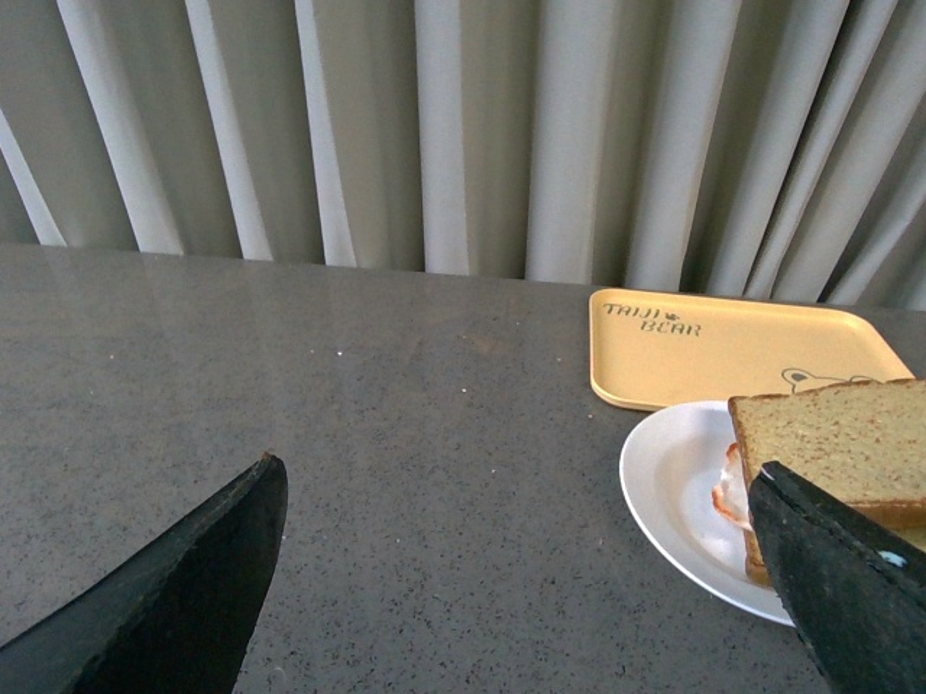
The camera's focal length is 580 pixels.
<question>A stop to keep the slice at pixel (839, 435) from being shoved away by the gripper should go on which side of the slice at pixel (839, 435), right or left, in the camera's view?</question>
<answer>right</answer>
<question>Which direction in the camera image, right or left, would you advise sending the gripper so it ends up nearer the slice at pixel (839, 435)?</question>
<answer>right</answer>
